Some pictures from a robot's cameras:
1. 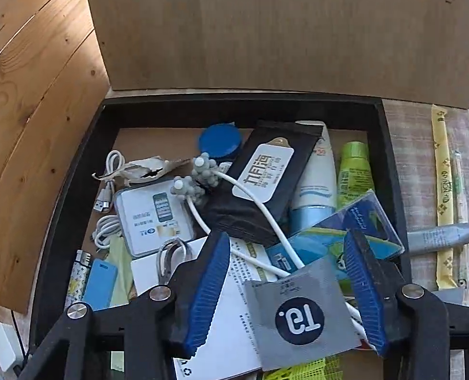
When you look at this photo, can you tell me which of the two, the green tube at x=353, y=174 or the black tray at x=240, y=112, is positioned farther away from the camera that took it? The black tray
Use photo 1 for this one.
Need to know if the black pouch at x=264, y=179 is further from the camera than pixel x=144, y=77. No
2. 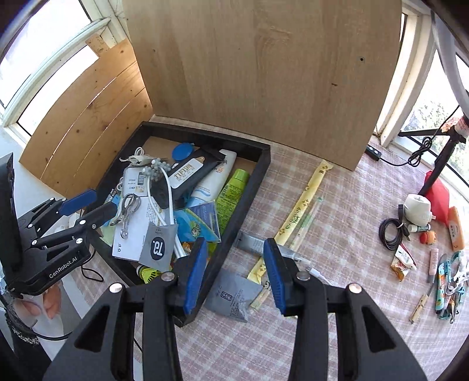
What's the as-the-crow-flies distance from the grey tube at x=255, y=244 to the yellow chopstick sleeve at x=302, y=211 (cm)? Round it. 9 cm
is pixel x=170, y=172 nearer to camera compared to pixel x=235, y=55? No
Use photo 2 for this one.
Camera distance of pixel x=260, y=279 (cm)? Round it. 25 cm
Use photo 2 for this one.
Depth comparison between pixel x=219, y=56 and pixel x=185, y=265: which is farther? Pixel x=219, y=56
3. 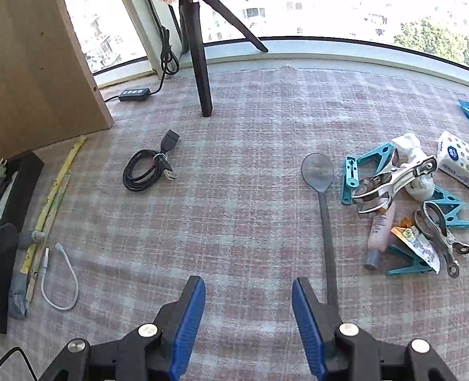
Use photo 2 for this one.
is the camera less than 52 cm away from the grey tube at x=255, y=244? Yes
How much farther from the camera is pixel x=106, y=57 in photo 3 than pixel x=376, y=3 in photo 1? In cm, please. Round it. 18 cm
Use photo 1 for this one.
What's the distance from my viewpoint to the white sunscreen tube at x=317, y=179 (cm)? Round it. 27 cm
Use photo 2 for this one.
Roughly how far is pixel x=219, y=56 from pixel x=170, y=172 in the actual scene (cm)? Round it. 24 cm
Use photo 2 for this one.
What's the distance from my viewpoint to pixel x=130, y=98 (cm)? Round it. 40 cm
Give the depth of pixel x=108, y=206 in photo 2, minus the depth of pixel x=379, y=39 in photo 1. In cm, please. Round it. -12 cm
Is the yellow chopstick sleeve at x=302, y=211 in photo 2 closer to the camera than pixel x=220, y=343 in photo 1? No
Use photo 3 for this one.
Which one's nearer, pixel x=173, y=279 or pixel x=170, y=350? Pixel x=170, y=350
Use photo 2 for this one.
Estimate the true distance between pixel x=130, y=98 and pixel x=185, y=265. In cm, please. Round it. 53 cm
